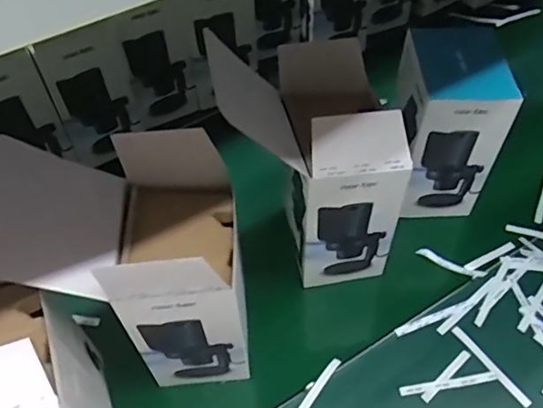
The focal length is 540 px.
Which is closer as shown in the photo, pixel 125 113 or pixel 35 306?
pixel 35 306

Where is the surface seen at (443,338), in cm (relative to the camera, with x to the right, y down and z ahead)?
(21.9, 17.2, 68.3)

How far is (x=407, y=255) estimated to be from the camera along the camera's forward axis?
852mm

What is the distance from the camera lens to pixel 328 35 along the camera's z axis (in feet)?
3.23

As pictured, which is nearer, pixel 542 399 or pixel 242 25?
pixel 542 399

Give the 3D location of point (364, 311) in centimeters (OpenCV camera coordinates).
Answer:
(15.3, 17.6, 88.0)

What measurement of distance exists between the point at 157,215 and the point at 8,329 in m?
0.17

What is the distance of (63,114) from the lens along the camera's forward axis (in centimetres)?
80.1

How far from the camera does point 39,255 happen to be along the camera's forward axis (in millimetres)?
594

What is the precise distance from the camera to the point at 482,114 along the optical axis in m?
0.65

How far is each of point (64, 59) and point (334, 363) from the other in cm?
54.2

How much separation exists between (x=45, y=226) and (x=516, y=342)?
58.6 cm

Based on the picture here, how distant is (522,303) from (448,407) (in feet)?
0.59

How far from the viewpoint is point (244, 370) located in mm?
659

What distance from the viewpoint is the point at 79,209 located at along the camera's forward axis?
1.978 feet

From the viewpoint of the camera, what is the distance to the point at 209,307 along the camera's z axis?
1.729 feet

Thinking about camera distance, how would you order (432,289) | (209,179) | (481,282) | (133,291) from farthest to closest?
1. (432,289)
2. (481,282)
3. (209,179)
4. (133,291)

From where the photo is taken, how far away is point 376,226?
0.66 m

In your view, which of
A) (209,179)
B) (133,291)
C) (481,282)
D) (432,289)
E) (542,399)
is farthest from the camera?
(432,289)

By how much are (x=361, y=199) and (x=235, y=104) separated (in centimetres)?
19.6

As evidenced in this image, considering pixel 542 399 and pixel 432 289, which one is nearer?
pixel 542 399

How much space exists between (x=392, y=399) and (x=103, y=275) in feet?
1.25

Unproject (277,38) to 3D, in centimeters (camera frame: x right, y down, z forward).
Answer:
(1.2, -31.8, 103.0)
